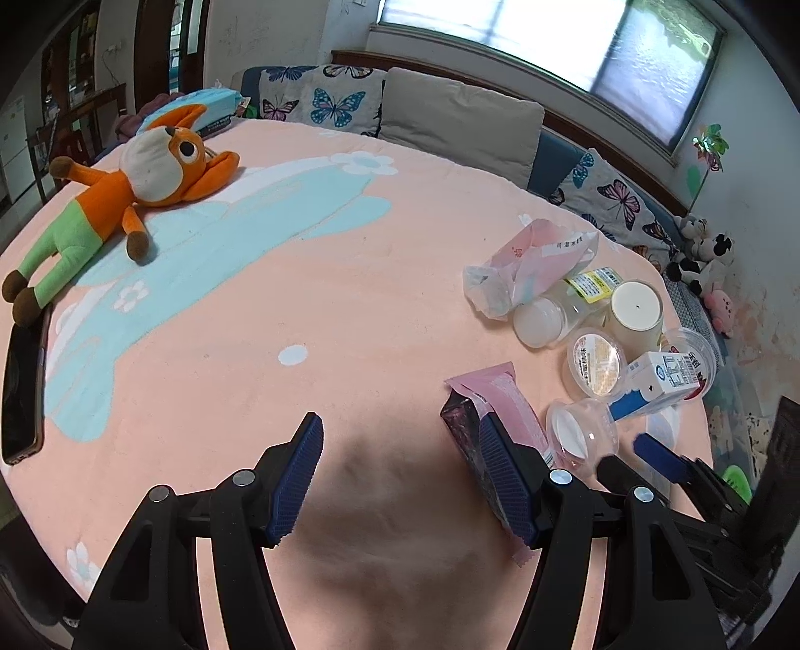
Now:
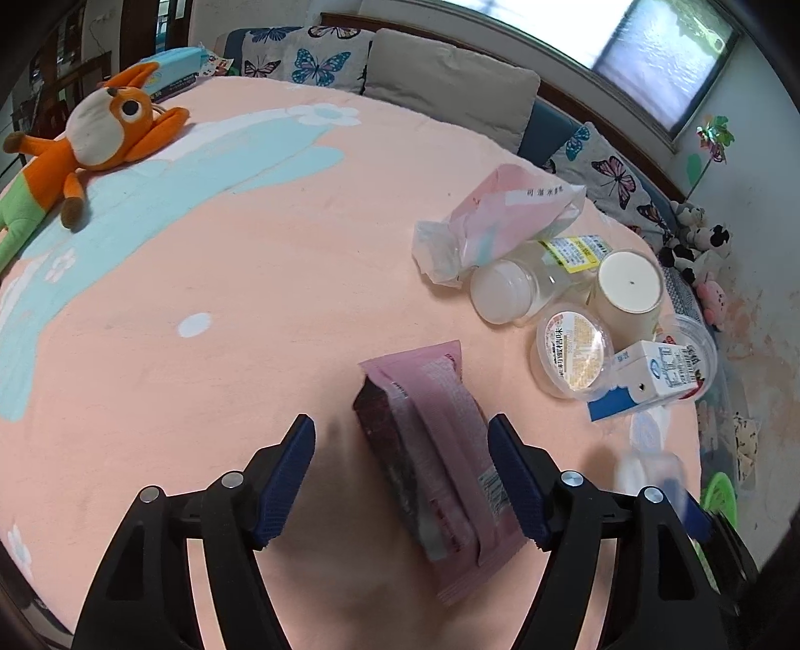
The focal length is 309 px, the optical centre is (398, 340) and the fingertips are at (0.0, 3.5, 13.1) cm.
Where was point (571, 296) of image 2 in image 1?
[591, 321]
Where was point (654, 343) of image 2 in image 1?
[659, 353]
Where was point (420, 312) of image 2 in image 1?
[479, 341]
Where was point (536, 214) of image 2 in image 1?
[564, 261]
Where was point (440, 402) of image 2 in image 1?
[509, 407]
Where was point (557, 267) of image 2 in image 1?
[579, 298]
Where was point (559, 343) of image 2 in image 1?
[584, 359]
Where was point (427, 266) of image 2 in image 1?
[483, 305]
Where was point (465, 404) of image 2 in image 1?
[525, 408]
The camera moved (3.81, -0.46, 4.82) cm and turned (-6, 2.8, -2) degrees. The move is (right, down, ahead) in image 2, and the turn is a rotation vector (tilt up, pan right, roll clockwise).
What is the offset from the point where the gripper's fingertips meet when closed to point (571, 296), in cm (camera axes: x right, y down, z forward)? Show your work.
Same point in image 1: (591, 321)
Lens distortion: too large to triangulate
Depth ≈ 19.1 cm
Right of the camera ≈ 12.1 cm
Down from the camera ≈ -3.1 cm
Offset = (right, down, depth) - fingertips = (12.1, -3.1, 19.1) - (0.0, 3.5, 13.1) = (12.1, -6.6, 6.0) cm
Between the fingers? no
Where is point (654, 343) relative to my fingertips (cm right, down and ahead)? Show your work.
Same point in image 1: (659, 353)
Lens distortion: too large to triangulate
Depth ≈ 16.4 cm
Right of the camera ≈ 18.3 cm
Down from the camera ≈ 0.2 cm
Offset = (right, down, depth) - fingertips = (18.3, 0.2, 16.4) - (0.0, 3.5, 13.1) = (18.3, -3.3, 3.3) cm
Between the fingers? no
